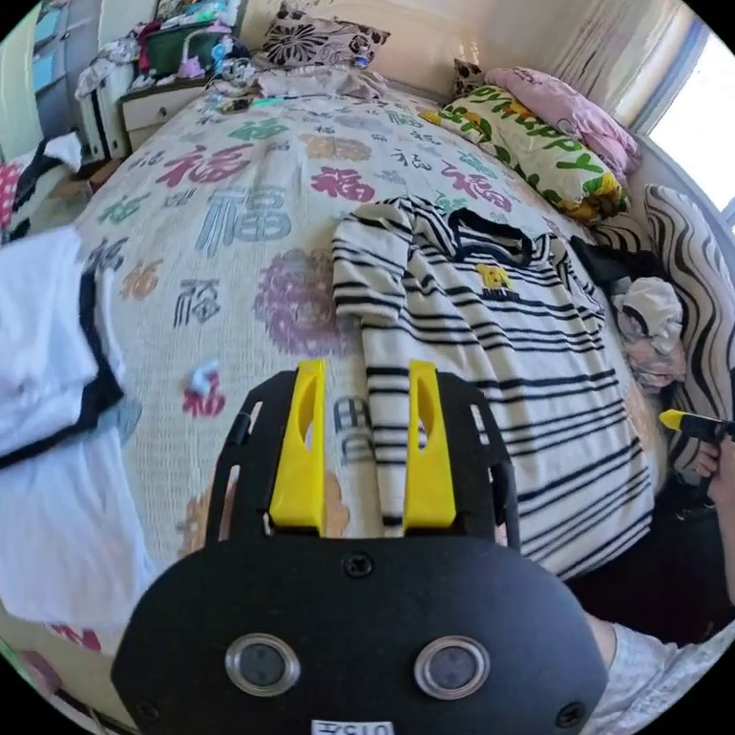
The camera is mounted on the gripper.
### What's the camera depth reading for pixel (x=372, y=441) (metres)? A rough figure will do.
The depth is 0.29m.

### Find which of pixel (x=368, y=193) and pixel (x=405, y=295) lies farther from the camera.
That's pixel (x=368, y=193).

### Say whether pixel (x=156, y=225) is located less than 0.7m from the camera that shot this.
yes

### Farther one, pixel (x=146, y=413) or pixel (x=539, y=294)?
Pixel (x=539, y=294), I'd say.

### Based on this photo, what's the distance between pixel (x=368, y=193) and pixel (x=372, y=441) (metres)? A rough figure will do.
Approximately 0.48m.

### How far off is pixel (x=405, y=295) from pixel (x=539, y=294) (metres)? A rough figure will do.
approx 0.31m

